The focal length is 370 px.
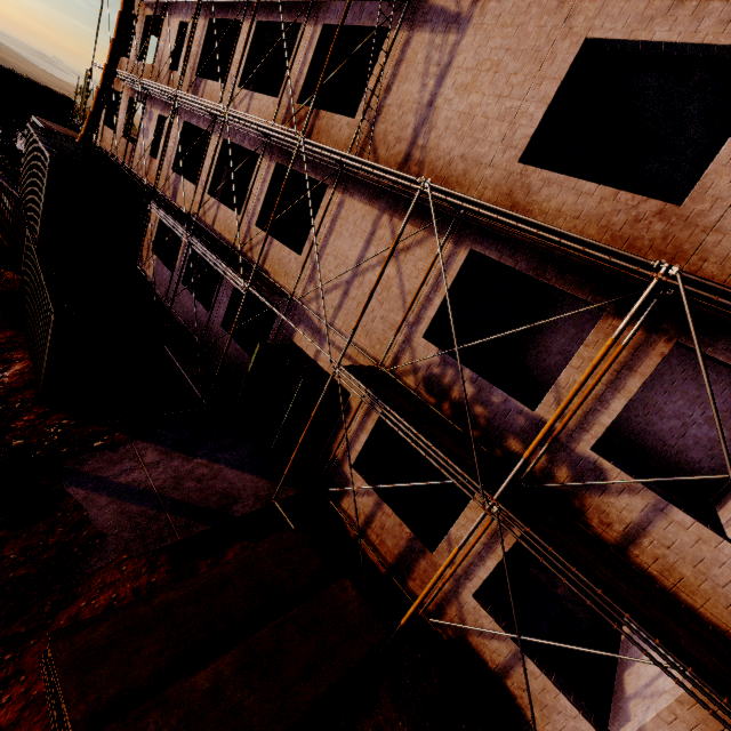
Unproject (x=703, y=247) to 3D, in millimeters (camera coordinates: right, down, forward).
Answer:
(5122, -1794, 5547)

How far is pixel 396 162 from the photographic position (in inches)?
359

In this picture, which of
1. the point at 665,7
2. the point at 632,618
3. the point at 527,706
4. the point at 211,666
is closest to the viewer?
the point at 632,618

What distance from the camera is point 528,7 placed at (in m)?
7.21

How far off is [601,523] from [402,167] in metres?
8.66

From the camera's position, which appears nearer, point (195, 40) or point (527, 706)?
point (527, 706)

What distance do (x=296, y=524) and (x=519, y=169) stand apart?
9393 millimetres

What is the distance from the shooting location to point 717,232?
5.45 meters

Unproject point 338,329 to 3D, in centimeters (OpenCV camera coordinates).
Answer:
(-75, -101, 1024)

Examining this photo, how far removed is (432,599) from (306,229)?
521 inches

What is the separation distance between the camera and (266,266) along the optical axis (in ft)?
40.7

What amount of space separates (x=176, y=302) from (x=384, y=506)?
13.3m

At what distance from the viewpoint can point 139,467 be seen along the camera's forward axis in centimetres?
858

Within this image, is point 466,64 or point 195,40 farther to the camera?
point 195,40

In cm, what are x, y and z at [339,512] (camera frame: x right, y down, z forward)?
(-69, 392, 977)

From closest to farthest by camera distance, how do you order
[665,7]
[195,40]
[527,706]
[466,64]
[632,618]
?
[632,618], [665,7], [527,706], [466,64], [195,40]

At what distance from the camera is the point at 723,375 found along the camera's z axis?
11.1m

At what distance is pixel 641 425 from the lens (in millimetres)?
12344

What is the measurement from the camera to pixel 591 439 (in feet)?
21.0

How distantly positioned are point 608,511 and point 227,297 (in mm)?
13104

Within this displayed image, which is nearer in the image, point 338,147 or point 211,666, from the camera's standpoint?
point 211,666

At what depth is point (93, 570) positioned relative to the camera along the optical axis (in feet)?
21.1

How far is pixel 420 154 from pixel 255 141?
24.2 ft
